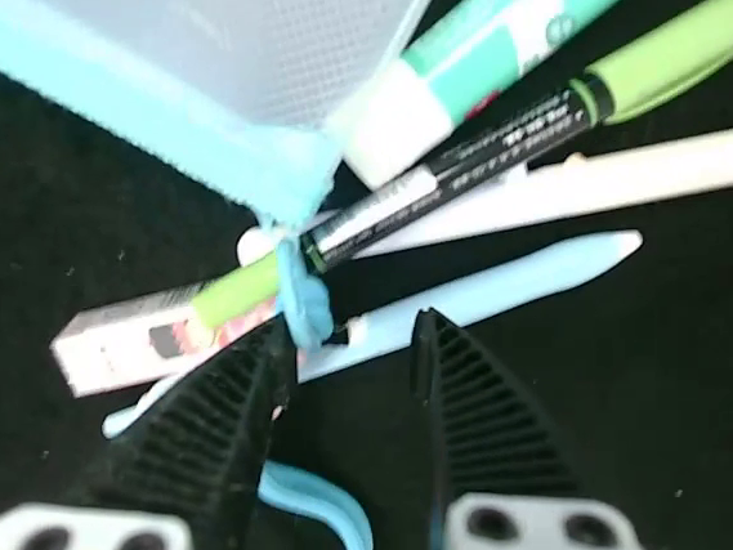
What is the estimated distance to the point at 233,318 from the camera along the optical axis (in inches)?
5.34

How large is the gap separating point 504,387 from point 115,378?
9.3cm

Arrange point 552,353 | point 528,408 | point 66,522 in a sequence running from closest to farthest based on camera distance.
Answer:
1. point 66,522
2. point 528,408
3. point 552,353

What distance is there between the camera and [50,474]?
6.65 inches

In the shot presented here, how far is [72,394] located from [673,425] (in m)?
0.168

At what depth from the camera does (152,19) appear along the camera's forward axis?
0.125 meters

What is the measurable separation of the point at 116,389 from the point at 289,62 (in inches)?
3.88

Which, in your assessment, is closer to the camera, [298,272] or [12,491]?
[298,272]

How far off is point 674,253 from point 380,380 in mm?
82

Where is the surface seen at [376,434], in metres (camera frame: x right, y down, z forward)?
(0.003, 0.046, 0.169)

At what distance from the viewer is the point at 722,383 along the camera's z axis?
16.7 cm

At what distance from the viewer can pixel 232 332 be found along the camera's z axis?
0.138 m

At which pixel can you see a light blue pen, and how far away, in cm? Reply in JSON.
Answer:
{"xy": [515, 286], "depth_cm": 14.8}

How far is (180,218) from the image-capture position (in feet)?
0.466

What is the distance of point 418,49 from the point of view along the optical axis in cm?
12.1

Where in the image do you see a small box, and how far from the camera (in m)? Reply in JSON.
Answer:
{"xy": [142, 331], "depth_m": 0.137}

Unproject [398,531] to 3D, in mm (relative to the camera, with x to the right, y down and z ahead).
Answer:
(10, 78, 182)

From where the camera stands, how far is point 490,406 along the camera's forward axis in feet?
0.337

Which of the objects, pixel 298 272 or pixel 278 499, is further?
pixel 278 499

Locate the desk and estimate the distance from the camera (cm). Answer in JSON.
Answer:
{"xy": [52, 201], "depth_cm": 13.9}

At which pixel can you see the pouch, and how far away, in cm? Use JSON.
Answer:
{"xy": [193, 47], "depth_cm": 12.7}
